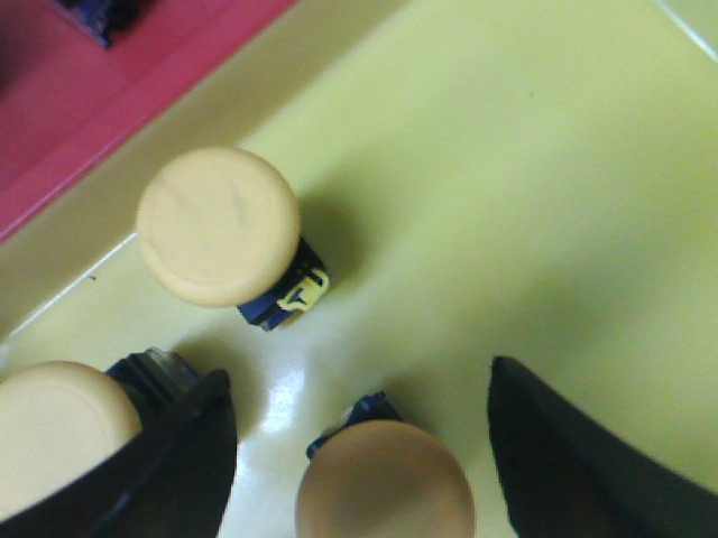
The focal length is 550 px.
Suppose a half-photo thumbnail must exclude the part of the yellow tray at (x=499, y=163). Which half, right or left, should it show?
Left
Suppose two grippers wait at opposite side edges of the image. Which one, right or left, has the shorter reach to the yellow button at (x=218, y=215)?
Left
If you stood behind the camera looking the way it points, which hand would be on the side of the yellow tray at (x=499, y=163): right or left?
Right
